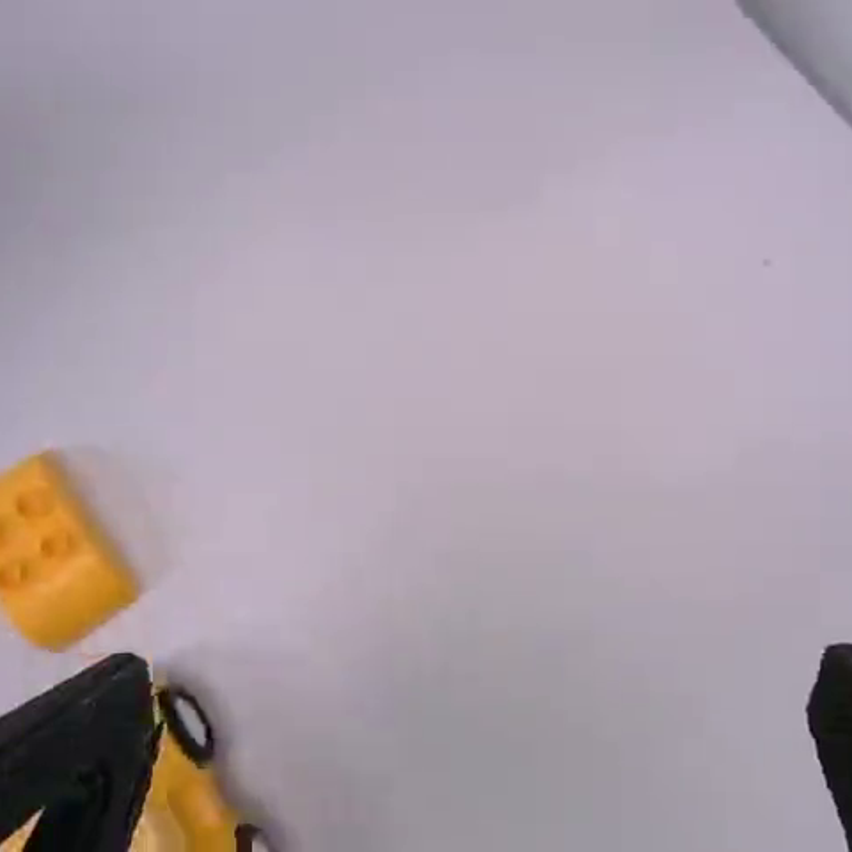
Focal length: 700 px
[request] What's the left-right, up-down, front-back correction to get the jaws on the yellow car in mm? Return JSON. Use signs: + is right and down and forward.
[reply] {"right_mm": -85, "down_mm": 113, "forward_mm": 60}
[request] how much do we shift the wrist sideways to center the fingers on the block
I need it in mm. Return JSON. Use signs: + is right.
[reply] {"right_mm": -134}
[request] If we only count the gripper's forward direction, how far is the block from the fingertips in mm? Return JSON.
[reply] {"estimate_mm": 105}
